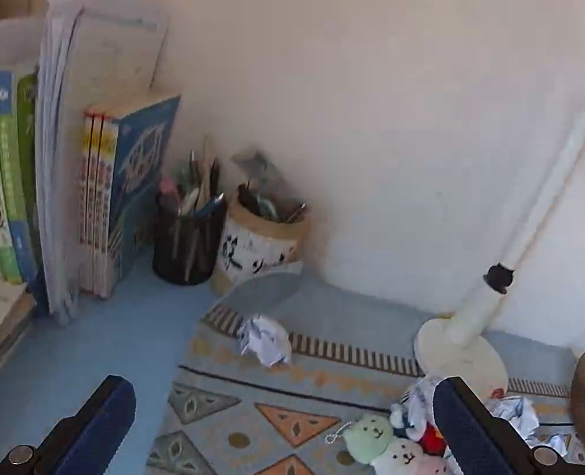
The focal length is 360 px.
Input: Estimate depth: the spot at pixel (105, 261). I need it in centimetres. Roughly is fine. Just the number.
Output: 32
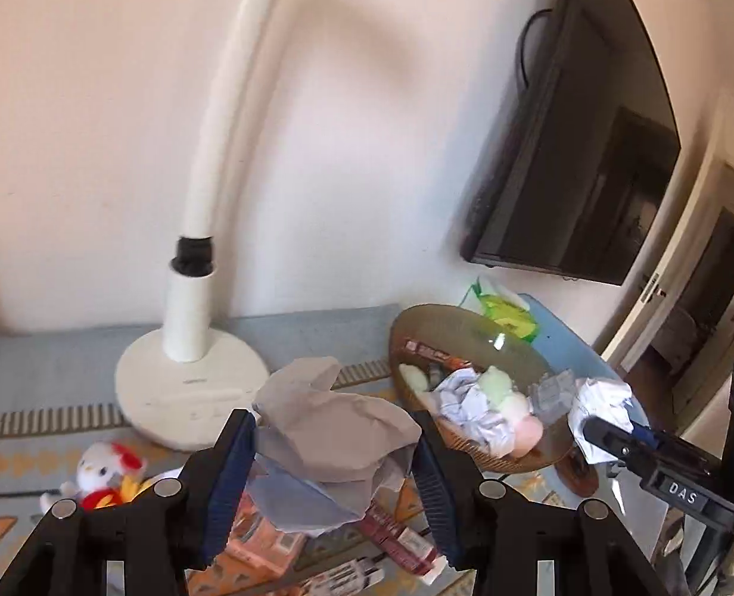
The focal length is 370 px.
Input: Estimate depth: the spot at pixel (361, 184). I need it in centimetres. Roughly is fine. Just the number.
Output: 43
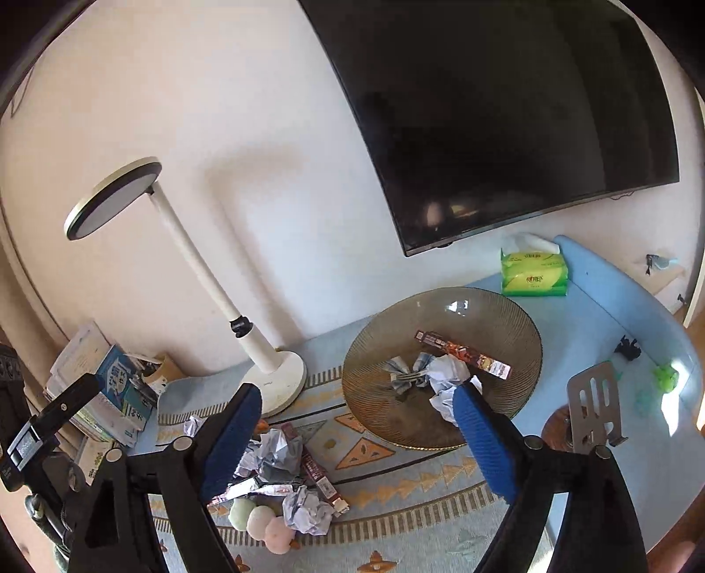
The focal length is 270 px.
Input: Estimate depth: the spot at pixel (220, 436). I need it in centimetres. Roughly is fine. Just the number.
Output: 7
